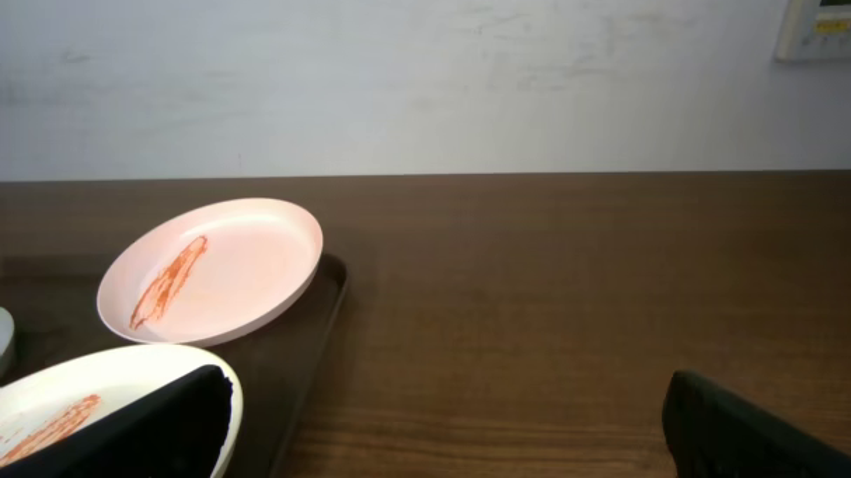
Query: What is the projected distance from the fingertips to the plate located at x=213, y=274 along the approach direction? Measure in m. A rough figure will do.
Result: 0.29 meters
Query: lateral delta fingertips to the plate located at x=213, y=274
Measure in m. A rough figure will do.
Result: left 0.21 meters
